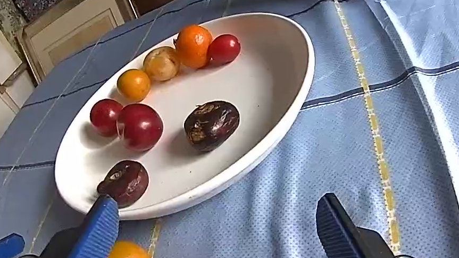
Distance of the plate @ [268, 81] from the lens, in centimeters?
Approximately 28.3 cm.

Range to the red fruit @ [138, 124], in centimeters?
The red fruit @ [138, 124] sits about 26.1 cm away.

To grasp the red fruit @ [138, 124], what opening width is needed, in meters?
I'd estimate 0.040 m.

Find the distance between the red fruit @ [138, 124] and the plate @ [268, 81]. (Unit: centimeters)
I'd say 11.7 cm.

